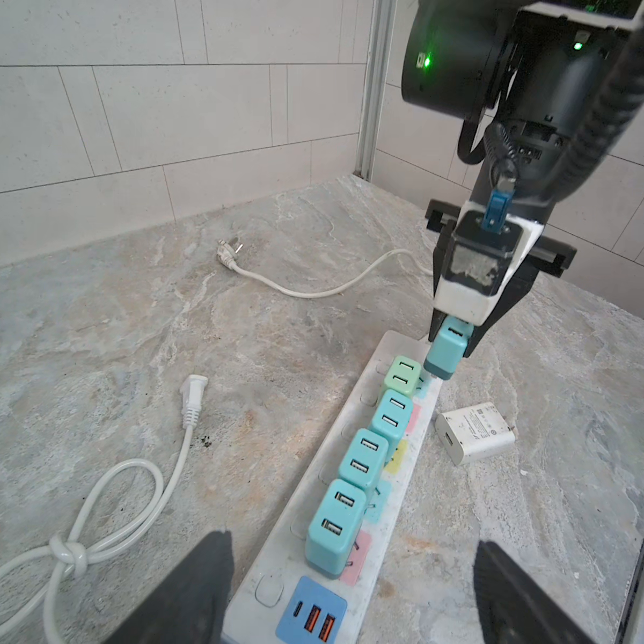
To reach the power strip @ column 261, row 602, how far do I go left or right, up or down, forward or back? 6 cm to the left / 17 cm down / 8 cm forward
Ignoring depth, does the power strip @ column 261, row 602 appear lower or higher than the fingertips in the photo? lower
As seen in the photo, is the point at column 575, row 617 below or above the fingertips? below
